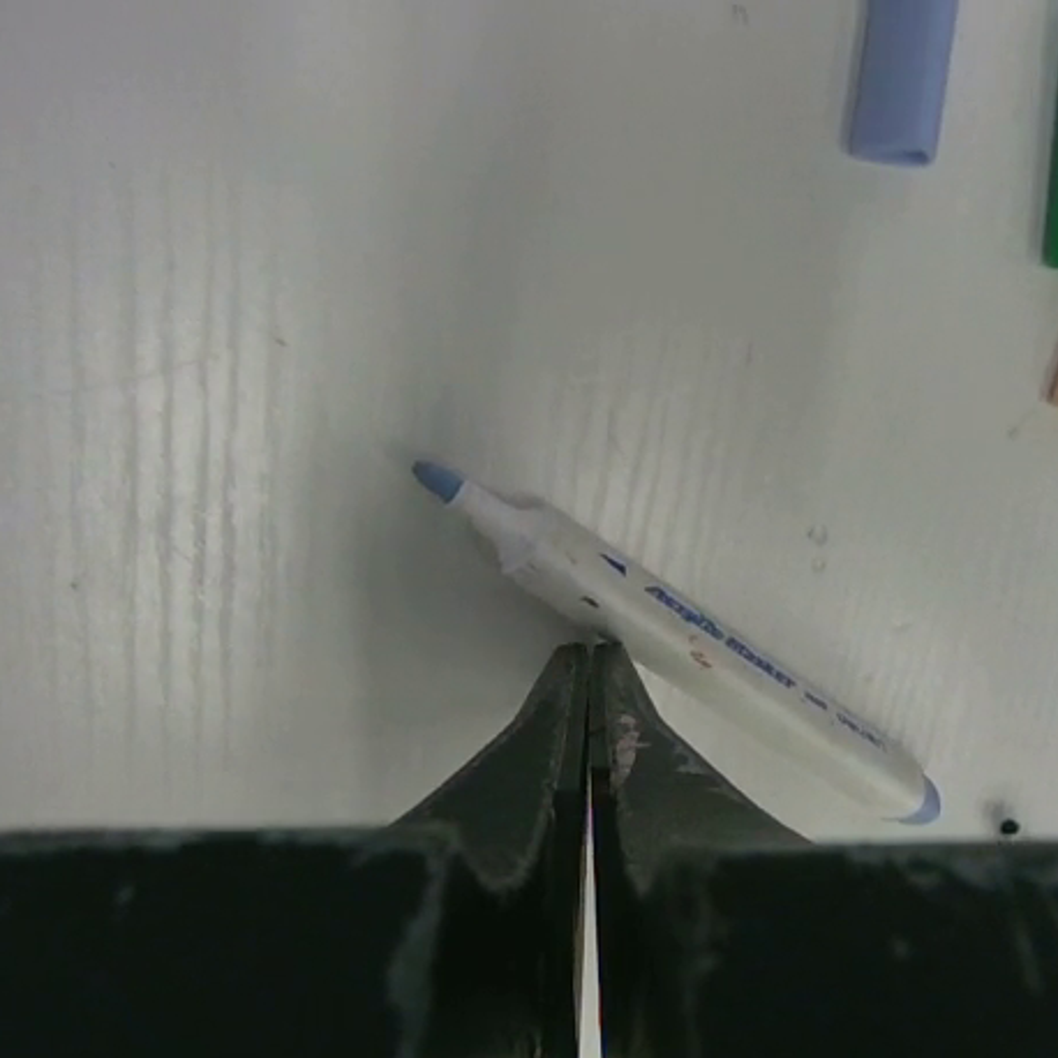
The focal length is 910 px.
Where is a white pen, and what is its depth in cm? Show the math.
Pixel: (550, 555)
Edges: (655, 670), (696, 609)
Size in pixels = √((696 - 655)² + (670 - 609)²) = 73 px
Physical size ≈ 1.2 cm
Depth = focal length × physical size / size in pixels = 910 × 1.2 / 73 = 15.0 cm
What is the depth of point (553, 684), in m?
0.122
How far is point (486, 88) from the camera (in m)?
0.125
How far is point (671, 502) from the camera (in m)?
0.146
